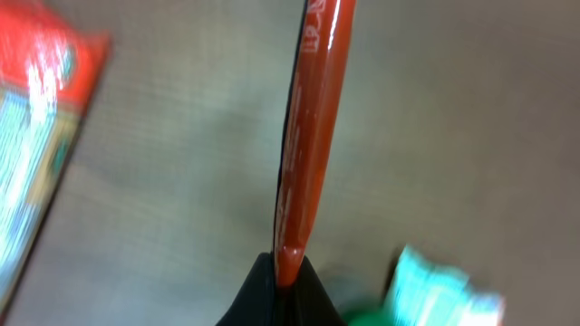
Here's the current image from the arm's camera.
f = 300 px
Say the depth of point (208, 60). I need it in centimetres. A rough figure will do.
26 cm
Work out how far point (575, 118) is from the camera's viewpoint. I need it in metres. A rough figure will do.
0.31 m
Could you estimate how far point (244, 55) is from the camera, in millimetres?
263 mm
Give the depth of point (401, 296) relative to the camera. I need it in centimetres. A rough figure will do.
28 cm
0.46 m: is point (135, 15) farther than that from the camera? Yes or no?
no
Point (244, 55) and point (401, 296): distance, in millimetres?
267 mm
